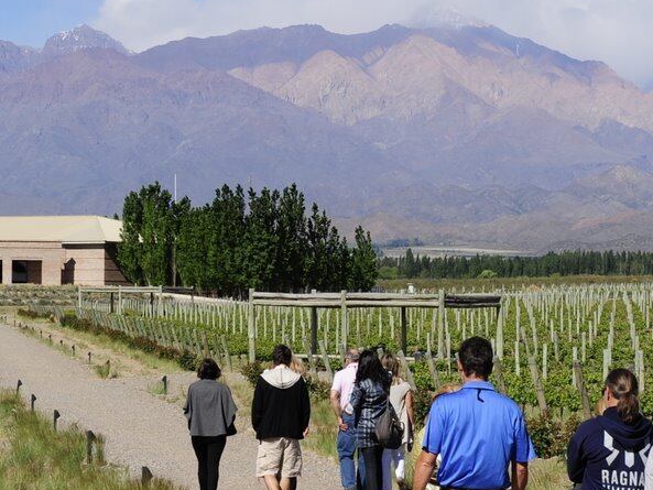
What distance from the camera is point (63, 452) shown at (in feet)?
65.5

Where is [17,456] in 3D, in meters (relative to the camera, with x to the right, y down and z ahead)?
(-4.09, 2.80, 20.00)

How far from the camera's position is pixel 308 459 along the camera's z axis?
66.1ft

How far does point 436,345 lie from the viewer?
4430cm

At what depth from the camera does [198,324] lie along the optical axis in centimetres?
5392

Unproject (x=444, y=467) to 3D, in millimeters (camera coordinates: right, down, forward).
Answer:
(652, 1237, 8510)

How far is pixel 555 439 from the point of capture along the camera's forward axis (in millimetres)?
20065

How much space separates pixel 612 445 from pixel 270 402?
6534mm

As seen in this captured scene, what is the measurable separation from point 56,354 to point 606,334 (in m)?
17.2

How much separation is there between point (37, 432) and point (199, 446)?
737 centimetres

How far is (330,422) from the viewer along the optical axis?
944 inches

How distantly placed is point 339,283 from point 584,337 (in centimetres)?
3526

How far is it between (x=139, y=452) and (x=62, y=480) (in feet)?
13.0

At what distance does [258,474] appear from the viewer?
16.2 m

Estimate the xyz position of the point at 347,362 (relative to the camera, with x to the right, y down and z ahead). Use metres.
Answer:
(0.22, 1.24, 16.01)

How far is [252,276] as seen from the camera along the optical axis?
74.7 meters

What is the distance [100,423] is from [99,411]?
215 centimetres

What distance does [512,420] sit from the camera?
8517 mm
